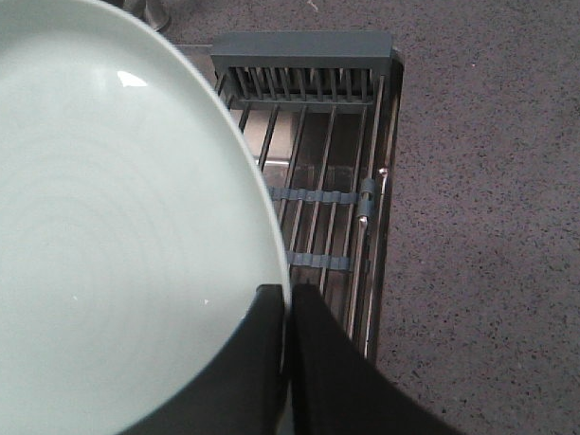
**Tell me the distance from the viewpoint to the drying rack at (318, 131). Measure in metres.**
Roughly 0.52 m from the viewpoint.

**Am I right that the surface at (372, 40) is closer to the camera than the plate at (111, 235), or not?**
no

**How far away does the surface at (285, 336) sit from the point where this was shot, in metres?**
The camera is 0.11 m from the surface at (285, 336).

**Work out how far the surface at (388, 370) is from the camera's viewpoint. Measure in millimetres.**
Looks like 313 mm.

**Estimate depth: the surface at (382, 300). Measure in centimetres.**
Roughly 34 cm.

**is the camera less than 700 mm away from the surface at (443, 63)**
yes

